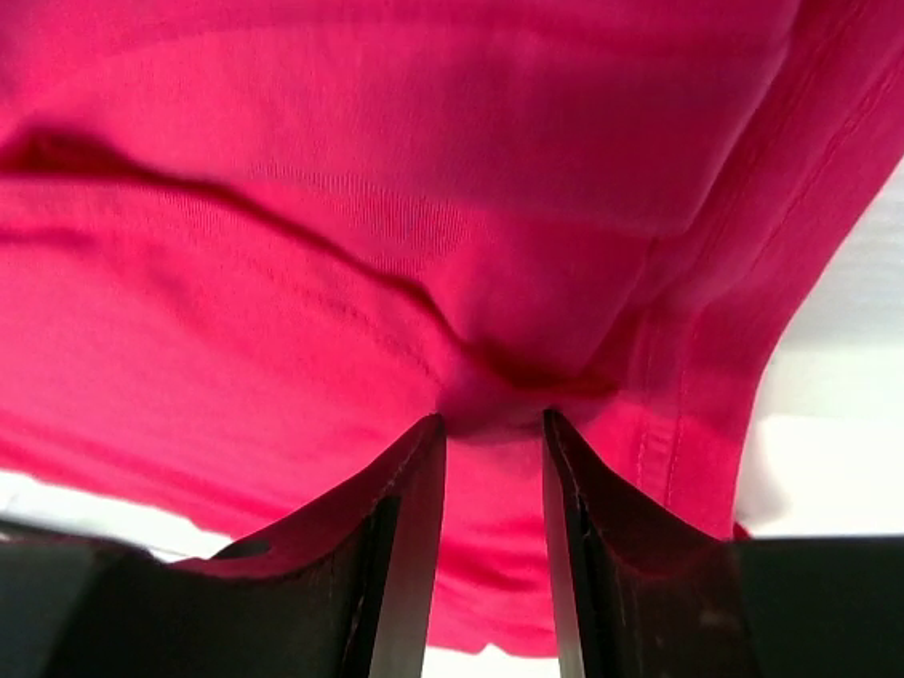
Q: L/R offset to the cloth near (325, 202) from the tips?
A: left 3.2 cm
